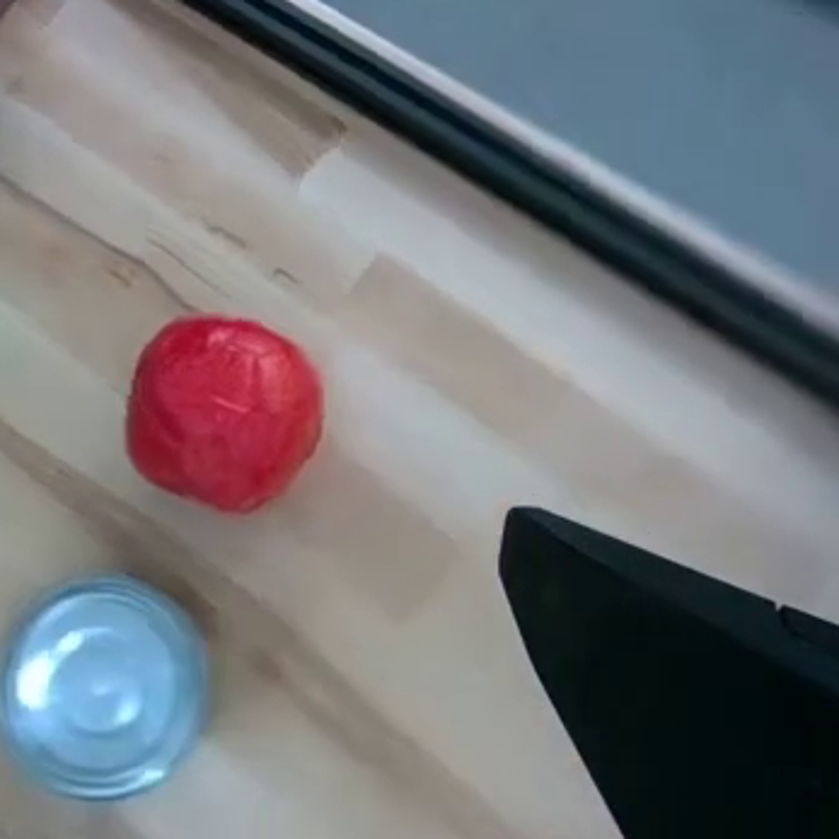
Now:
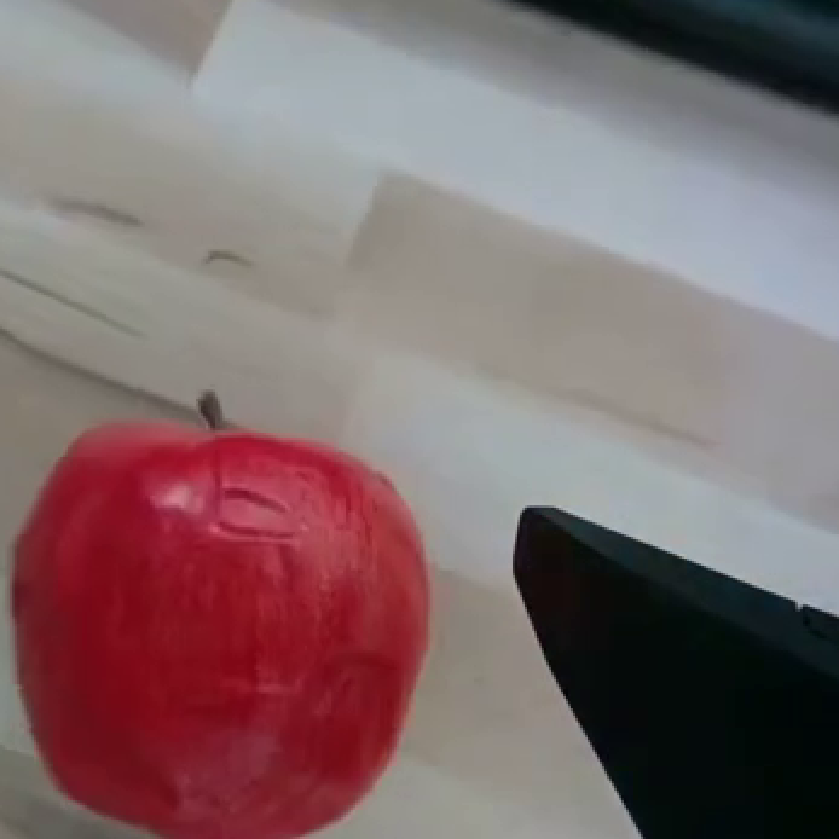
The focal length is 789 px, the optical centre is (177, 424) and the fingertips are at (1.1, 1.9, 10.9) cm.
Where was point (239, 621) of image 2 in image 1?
[228, 377]
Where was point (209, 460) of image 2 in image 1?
[235, 326]
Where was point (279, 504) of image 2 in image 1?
[260, 347]
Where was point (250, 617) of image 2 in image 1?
[233, 377]
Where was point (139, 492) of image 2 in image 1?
[203, 328]
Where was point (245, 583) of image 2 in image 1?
[235, 366]
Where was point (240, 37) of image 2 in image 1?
[328, 169]
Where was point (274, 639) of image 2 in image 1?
[241, 388]
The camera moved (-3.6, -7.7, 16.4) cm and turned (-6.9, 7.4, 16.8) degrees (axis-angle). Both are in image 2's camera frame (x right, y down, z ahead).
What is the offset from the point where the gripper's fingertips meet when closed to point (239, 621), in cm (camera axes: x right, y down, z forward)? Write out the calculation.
Same point in image 1: (228, 377)
Lens distortion: small
Without the rotation = (228, 377) rotated by (6.9, -7.4, -16.8) degrees = (97, 284)
Parallax in y = 284 − 621 = -337 px
Pixels from centre = 284 − 424 = -140 px
Depth = (focal length × move down − pixels from centre × move ahead) ÷ parallax = (789 × (-7.7) − (-140) × 16.4) ÷ (-337) = (-6075.3 − (-2296)) ÷ (-337) = -3779.3 ÷ (-337) = 11.2 cm
Right of the camera = (x − centre x) × depth ÷ focal length = (239 − 177) × 11.2 ÷ 789 = 0.9 cm
Down from the camera = (y − centre y) × depth ÷ focal length = (621 − 424) × 11.2 ÷ 789 = 2.8 cm
Offset = (right, down, depth) − fingertips = (0.9, 2.8, 11.2) − (1.1, 1.9, 10.9) = (-0.2, 0.9, 0.3) cm
Would closing now pinch that exact spot? maybe
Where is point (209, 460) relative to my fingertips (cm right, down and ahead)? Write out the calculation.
Same point in image 1: (235, 326)
Lens distortion: small
Without the rotation = (235, 326) rotated by (6.9, -7.4, -16.8) degrees = (89, 231)
Parallax in y = 231 − 460 = -229 px
Pixels from centre = 231 − 424 = -193 px
Depth = (focal length × move down − pixels from centre × move ahead) ÷ parallax = (789 × (-7.7) − (-193) × 16.4) ÷ (-229) = (-6075.3 − (-3165.2)) ÷ (-229) = -2910.1 ÷ (-229) = 12.7 cm
Right of the camera = (x − centre x) × depth ÷ focal length = (209 − 177) × 12.7 ÷ 789 = 0.5 cm
Down from the camera = (y − centre y) × depth ÷ focal length = (460 − 424) × 12.7 ÷ 789 = 0.6 cm
Offset = (right, down, depth) − fingertips = (0.5, 0.6, 12.7) − (1.1, 1.9, 10.9) = (-0.6, -1.3, 1.8) cm
Would closing now pinch that exact spot? no
